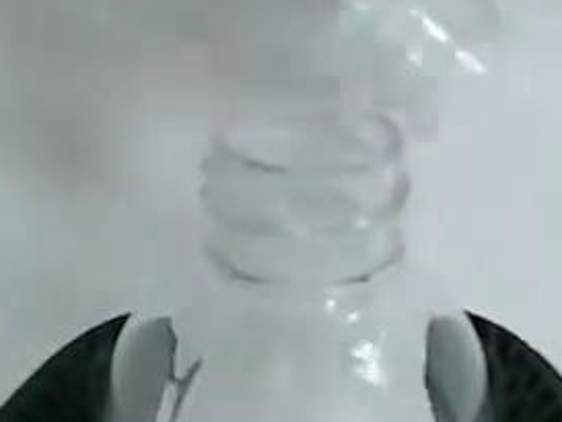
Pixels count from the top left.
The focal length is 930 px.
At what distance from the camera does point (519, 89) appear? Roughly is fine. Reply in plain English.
That's 0.14 metres.
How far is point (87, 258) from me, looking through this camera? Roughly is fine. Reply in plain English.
0.15 metres.
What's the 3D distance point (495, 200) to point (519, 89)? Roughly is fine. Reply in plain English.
Approximately 0.02 metres.
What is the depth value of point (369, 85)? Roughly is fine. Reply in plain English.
Somewhere near 0.14 metres.
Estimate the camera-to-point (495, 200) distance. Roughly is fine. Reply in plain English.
Approximately 0.15 metres.
